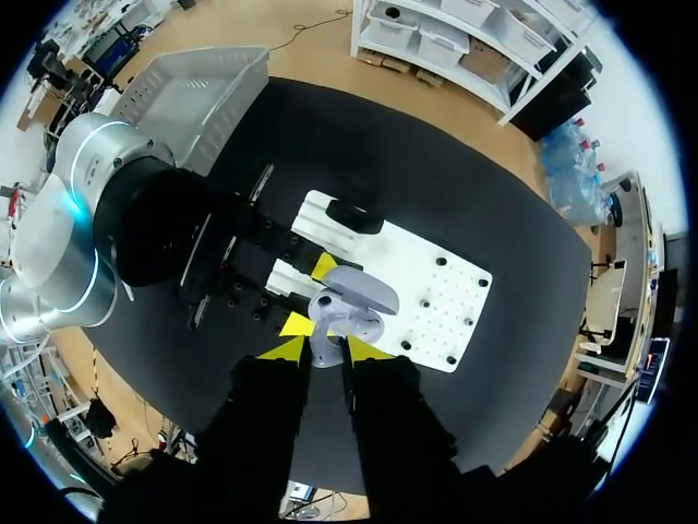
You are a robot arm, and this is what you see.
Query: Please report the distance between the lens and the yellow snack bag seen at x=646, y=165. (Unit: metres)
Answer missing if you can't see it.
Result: missing
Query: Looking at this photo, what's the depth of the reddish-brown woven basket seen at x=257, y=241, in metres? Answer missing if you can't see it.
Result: missing
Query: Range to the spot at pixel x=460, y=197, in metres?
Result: ~0.304 m
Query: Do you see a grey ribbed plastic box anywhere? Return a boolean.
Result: true
